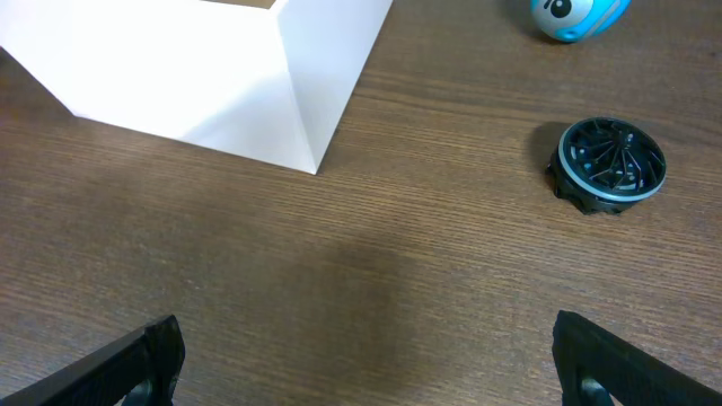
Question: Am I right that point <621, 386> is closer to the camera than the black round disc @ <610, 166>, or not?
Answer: Yes

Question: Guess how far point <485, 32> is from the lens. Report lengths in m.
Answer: Roughly 0.278 meters

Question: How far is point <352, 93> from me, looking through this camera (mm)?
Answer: Roughly 254 millimeters

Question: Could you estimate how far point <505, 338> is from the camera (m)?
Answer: Roughly 0.171 meters

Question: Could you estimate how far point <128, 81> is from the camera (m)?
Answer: Roughly 0.202 meters

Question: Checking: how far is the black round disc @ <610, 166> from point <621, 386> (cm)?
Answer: Roughly 15.1 centimeters

